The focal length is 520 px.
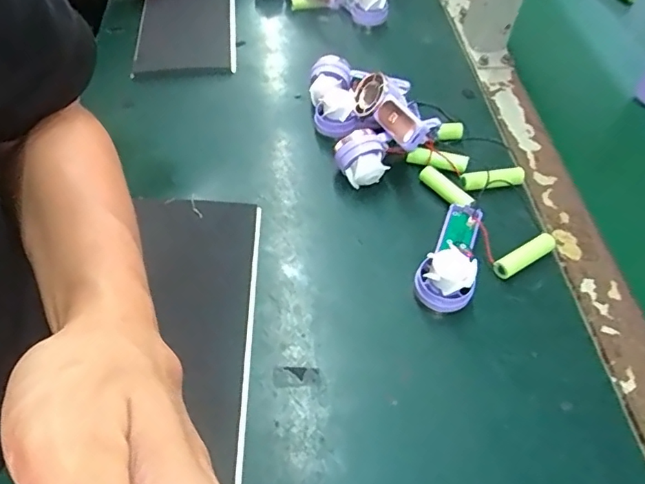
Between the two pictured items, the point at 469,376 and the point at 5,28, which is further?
the point at 469,376

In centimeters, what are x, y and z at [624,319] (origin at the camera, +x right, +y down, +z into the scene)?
(20.9, 5.5, 38.3)

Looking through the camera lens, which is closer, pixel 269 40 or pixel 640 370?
pixel 640 370

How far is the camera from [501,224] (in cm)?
44.7

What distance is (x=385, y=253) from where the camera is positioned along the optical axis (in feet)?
1.363

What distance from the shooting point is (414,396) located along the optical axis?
0.344 m

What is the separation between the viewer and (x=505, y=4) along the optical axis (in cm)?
59.0

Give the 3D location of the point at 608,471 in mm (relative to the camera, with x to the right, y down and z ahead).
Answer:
(167, 135, 320)

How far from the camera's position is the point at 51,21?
294mm

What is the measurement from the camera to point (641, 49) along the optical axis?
60.8 cm

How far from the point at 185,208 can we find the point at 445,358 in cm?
23.0

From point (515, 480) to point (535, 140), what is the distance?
31.4cm

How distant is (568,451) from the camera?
325 millimetres

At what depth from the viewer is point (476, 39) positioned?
64.1 centimetres

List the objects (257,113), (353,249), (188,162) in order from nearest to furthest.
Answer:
(353,249), (188,162), (257,113)

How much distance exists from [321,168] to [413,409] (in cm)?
23.4

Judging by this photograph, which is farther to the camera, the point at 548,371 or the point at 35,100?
the point at 548,371

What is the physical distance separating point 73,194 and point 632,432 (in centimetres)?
36.1

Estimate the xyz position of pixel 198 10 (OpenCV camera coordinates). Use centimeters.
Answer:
(-15.5, -28.7, 64.7)

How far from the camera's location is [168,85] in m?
0.561

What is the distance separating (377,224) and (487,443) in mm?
183

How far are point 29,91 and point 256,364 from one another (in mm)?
214

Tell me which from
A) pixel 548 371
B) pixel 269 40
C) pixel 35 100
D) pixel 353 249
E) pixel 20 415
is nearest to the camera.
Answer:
pixel 20 415
